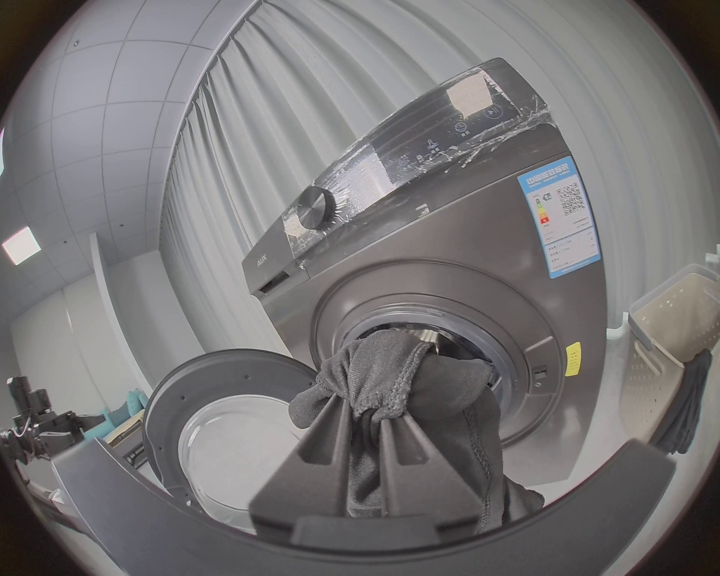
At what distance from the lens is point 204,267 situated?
1706 millimetres

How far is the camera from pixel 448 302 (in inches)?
9.32

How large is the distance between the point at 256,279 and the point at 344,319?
226mm

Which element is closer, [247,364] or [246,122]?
[247,364]

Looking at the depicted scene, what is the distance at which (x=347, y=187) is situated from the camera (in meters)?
0.231

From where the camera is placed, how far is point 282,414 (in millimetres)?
329

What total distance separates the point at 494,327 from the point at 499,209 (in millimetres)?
144

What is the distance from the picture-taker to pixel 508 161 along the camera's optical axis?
0.141 metres

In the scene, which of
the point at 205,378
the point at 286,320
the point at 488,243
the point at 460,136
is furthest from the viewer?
the point at 286,320

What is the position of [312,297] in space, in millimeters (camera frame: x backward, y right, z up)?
(-343, -86, -19)

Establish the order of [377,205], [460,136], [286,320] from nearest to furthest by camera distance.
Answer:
[460,136] < [377,205] < [286,320]

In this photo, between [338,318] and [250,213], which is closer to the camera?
[338,318]

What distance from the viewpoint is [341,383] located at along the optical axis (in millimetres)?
83

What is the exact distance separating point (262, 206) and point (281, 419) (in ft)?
3.576

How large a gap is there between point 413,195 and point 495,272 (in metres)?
0.125

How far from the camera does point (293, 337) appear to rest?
42.6 cm

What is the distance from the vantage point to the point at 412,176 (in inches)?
7.27

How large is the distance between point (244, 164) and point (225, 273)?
0.939 meters

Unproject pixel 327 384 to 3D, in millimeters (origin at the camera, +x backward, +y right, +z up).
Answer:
(-85, -15, -46)

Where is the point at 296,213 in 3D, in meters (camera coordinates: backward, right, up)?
(-0.292, -0.104, 0.119)

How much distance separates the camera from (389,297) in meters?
0.279

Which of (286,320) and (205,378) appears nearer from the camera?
(205,378)

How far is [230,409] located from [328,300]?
28.7 cm
